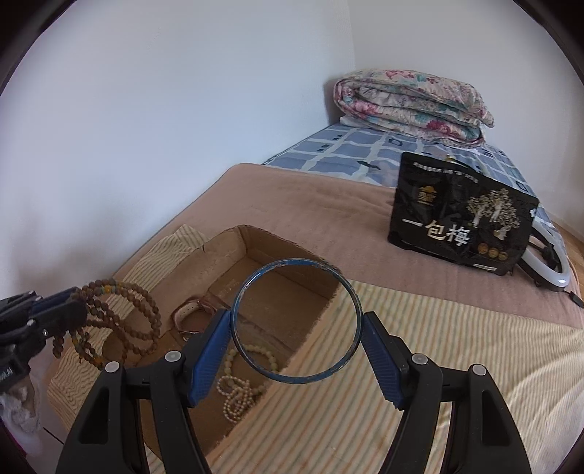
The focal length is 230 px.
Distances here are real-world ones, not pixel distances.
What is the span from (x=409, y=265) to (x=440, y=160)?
0.516 ft

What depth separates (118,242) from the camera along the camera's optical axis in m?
0.354

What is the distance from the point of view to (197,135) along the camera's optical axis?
437 mm

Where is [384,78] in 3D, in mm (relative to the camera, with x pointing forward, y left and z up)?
(668, -381, 730)

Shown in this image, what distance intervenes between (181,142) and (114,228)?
23.5 centimetres

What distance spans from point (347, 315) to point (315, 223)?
0.184 m

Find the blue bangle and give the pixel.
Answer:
(298, 321)

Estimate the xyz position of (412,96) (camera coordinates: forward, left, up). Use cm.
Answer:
(67.7, -50.6, 66.7)

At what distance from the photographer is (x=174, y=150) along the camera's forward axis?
0.402 meters

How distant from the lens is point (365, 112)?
82.1 centimetres

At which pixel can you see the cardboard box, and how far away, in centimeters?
[255, 291], 28.4 centimeters

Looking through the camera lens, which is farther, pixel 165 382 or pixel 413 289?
pixel 413 289

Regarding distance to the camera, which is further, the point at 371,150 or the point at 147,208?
the point at 371,150

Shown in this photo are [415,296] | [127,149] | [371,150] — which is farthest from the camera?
[371,150]

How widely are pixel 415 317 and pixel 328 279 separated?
0.120m

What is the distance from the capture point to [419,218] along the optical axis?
284 millimetres

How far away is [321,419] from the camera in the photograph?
173 millimetres

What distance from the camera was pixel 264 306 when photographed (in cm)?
26.9

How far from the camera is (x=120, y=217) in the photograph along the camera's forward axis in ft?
1.132
